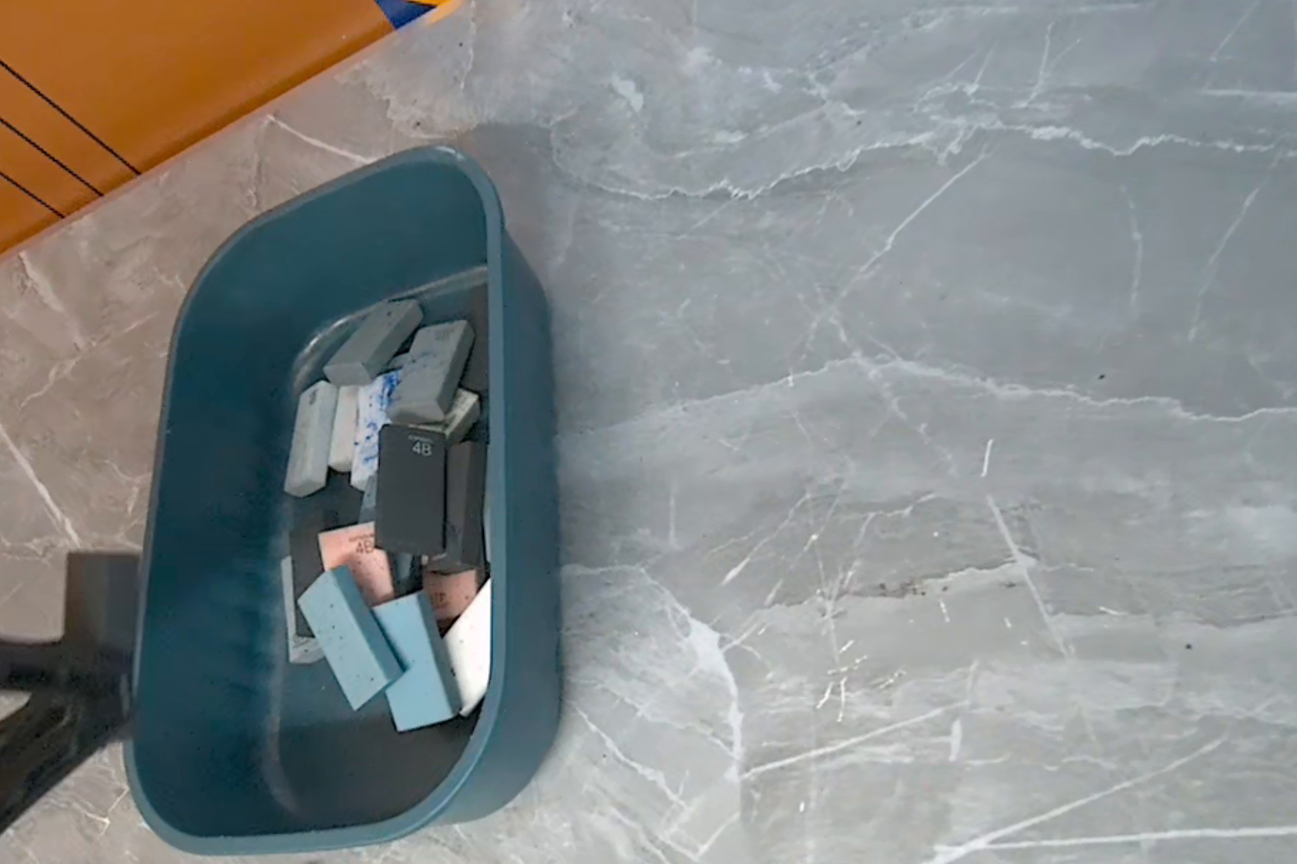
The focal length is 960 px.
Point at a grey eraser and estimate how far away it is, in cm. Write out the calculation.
Position in the image: (389, 324)
Edges: (339, 383), (409, 301)
Size in pixels = √((409 - 339)² + (383 - 301)²) = 108 px
Real size ≈ 4.8 cm
Depth = focal length × real size / size in pixels = 960 × 4.8 / 108 = 42.7 cm
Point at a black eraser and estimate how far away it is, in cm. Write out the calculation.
Position in the image: (409, 496)
Edges: (408, 553), (412, 424)
Size in pixels = √((412 - 408)² + (553 - 424)²) = 129 px
Real size ≈ 4.6 cm
Depth = focal length × real size / size in pixels = 960 × 4.6 / 129 = 34.2 cm
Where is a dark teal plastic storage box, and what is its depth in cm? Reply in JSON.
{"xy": [256, 764], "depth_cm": 39.5}
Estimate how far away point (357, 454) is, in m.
0.40
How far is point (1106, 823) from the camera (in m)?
0.26
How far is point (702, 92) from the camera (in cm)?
40.0
